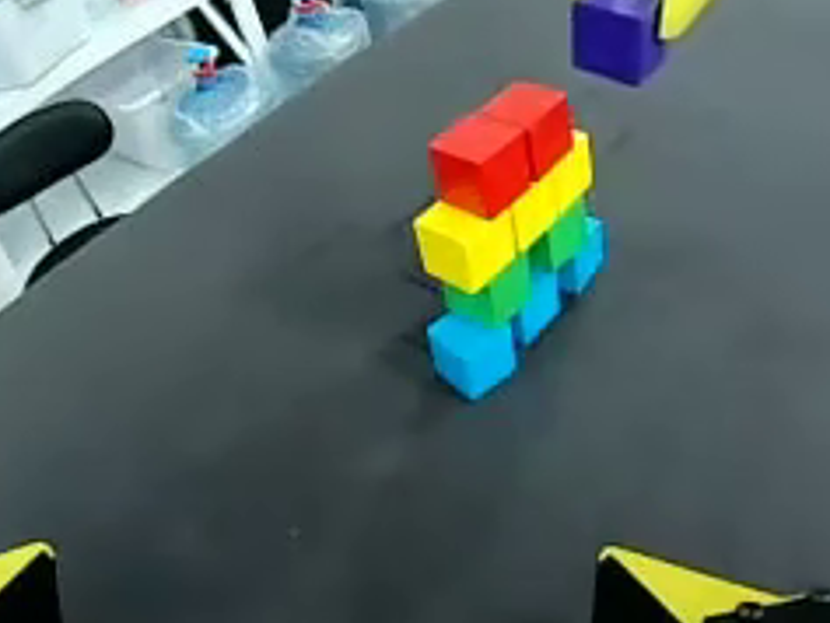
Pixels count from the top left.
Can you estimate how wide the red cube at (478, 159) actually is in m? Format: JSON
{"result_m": 0.043}
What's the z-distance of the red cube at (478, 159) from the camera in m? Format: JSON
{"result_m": 0.291}
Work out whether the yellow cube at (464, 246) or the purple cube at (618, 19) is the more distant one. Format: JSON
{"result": "yellow cube"}
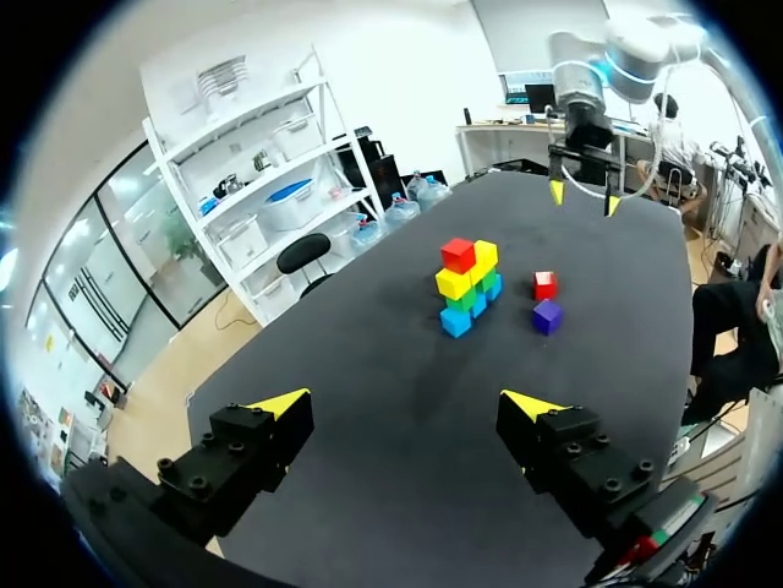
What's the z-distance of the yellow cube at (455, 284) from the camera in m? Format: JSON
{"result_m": 0.305}
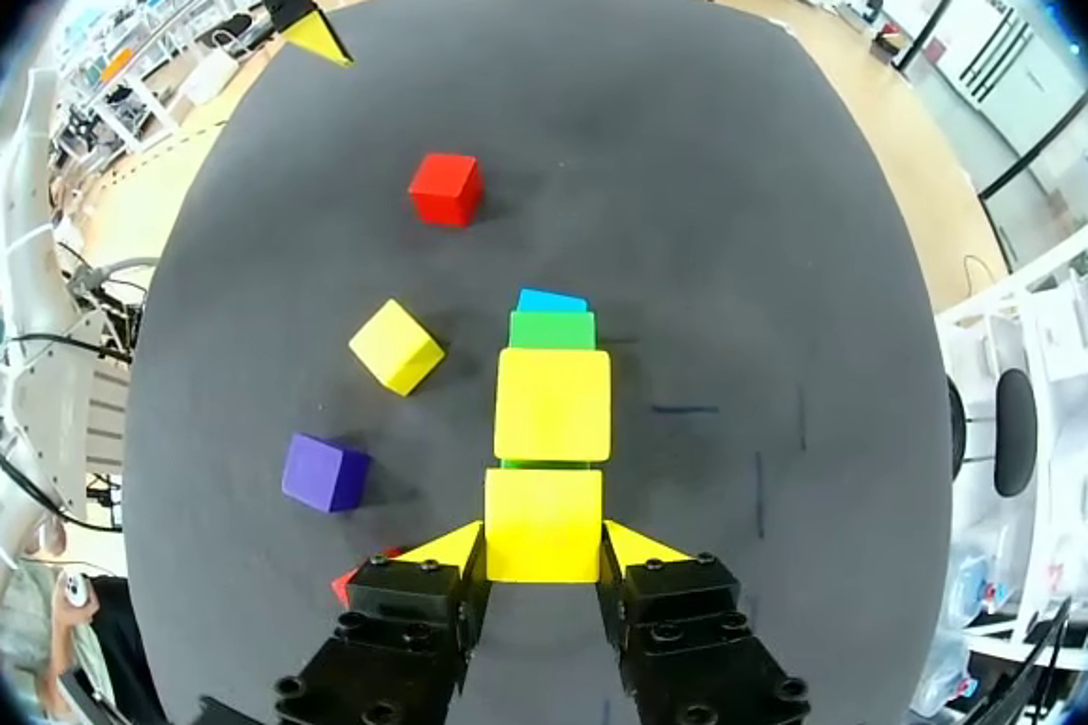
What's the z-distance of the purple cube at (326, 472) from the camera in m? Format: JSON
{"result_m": 0.152}
